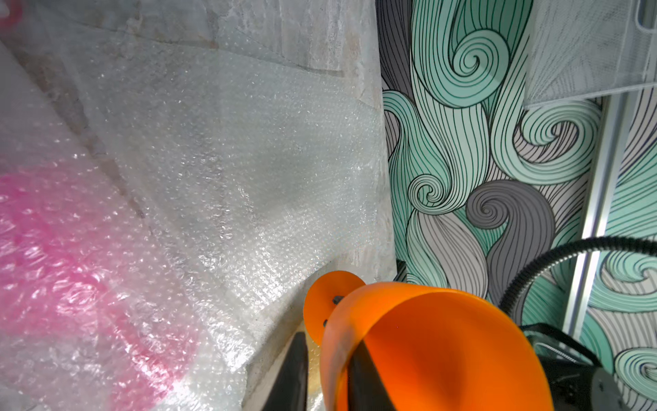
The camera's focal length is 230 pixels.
> Which sits closer to the camera, the point at (271, 272) or the point at (471, 53), in this frame?
The point at (271, 272).
> what is distance between the point at (491, 120) and the point at (579, 117)
140 mm.
> For this image, determine the depth of the point at (491, 120).
525 mm.
